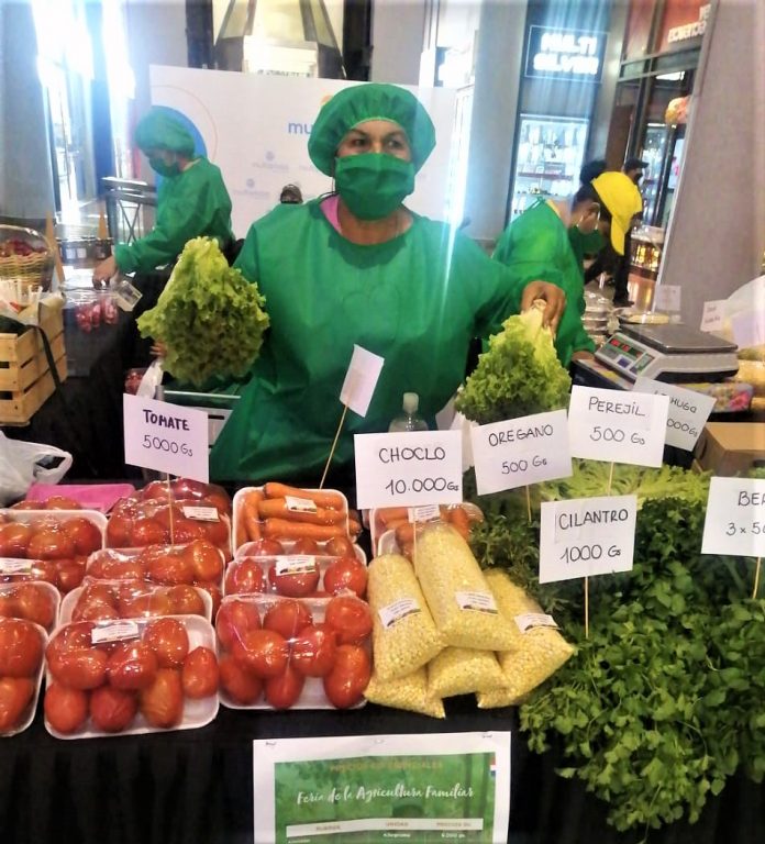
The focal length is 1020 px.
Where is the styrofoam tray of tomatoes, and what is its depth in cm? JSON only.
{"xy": [130, 677], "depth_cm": 133.0}
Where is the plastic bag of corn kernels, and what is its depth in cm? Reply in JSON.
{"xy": [531, 647], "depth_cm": 141.3}
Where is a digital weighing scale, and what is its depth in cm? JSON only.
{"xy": [668, 354], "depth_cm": 237.7}
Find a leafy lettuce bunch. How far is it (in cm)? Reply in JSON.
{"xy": [207, 317], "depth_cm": 165.4}
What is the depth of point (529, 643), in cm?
141.7
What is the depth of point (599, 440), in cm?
151.1
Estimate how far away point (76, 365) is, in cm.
269.8
